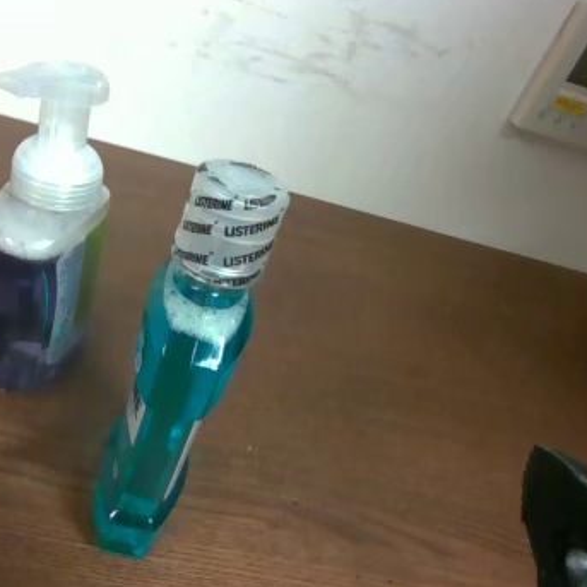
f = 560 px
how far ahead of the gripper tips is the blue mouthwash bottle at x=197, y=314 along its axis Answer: 0.092 m
